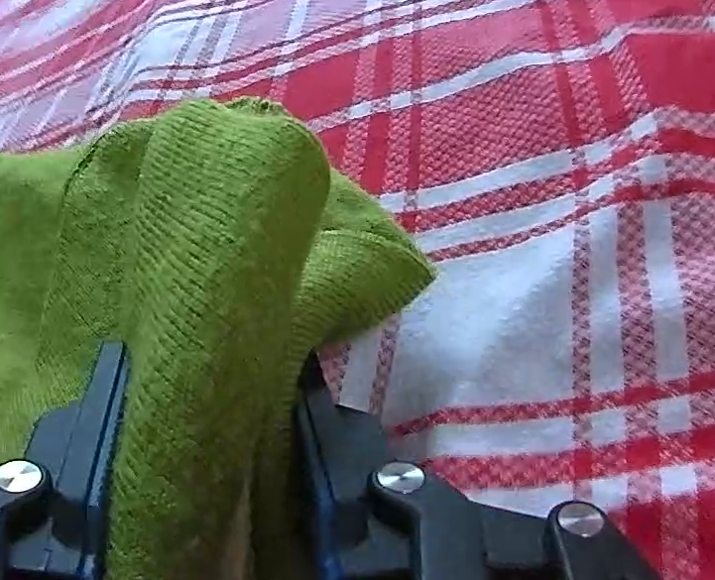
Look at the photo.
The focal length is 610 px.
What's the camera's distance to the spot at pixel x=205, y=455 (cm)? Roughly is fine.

8

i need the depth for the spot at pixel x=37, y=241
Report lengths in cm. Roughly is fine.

15

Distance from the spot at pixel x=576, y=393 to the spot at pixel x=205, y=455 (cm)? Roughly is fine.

7

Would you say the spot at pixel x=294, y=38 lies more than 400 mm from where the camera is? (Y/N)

N.

